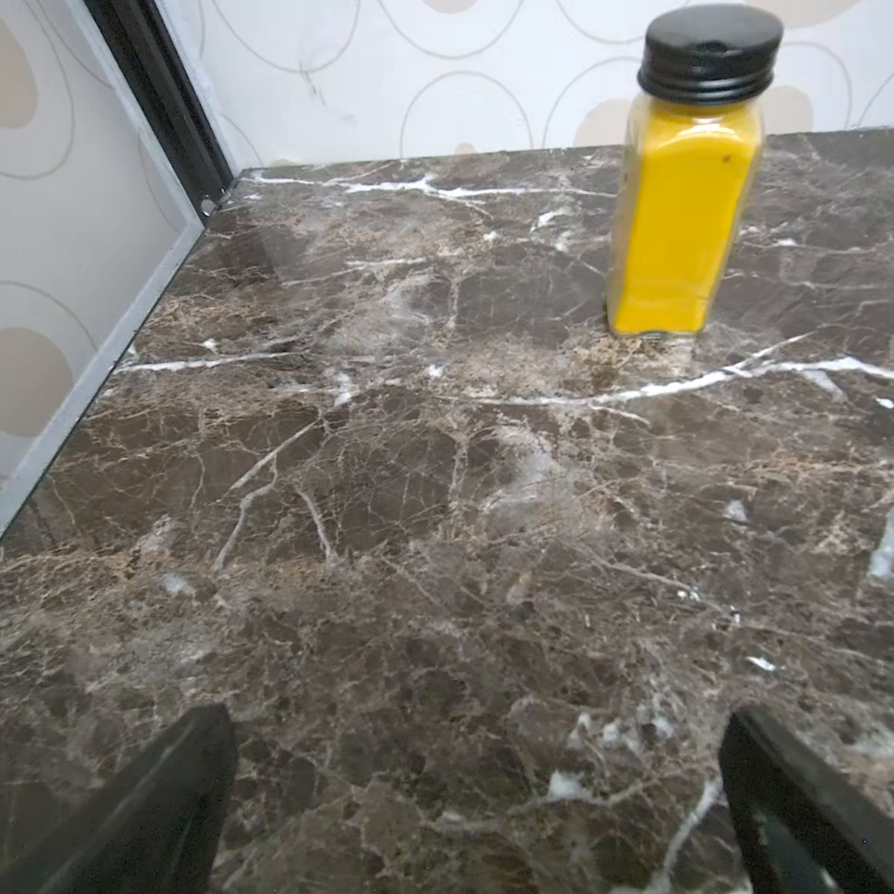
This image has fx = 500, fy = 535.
### how far till the fingertips are even with the yellow jar at pixel (685, 226)
~14.2 centimetres

### Operator check: the yellow jar at pixel (685, 226) left or right of TCP?
Right

### Going by the picture from the wrist, should the gripper shift up or shift down to point at the yellow jar at pixel (685, 226)?
Up

